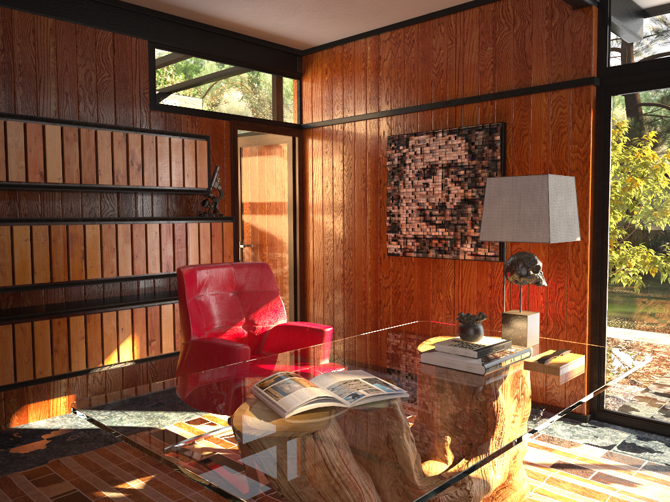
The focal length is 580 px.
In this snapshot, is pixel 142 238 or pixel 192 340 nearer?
pixel 192 340

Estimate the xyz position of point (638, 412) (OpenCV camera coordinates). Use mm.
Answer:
(1697, 902, 3247)

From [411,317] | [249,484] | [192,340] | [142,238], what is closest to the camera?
[249,484]

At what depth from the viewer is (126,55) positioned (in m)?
3.75

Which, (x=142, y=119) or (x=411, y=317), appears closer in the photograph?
(x=142, y=119)

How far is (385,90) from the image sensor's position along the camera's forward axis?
4.26 m

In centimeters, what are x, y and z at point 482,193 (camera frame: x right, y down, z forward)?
(94, -37, 370)

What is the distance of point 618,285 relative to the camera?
3287 mm

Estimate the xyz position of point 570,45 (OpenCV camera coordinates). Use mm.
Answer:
(1352, -1180, 3326)

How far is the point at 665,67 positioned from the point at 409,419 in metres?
2.53

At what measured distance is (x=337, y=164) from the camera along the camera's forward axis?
15.2 ft

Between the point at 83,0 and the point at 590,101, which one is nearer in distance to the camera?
the point at 590,101

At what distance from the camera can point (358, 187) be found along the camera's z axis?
449 cm

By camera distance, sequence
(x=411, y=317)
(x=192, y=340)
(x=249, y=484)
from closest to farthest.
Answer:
(x=249, y=484), (x=192, y=340), (x=411, y=317)

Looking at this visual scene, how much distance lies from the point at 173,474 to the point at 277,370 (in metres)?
0.98

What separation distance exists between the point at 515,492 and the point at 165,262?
2394 mm

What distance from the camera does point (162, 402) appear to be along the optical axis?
179 cm

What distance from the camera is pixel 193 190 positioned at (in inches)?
150

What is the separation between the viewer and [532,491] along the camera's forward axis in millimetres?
2522

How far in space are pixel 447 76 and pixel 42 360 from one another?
303cm

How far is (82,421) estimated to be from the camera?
11.2 ft

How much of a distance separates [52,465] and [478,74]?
3301mm

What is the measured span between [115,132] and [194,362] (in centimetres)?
155
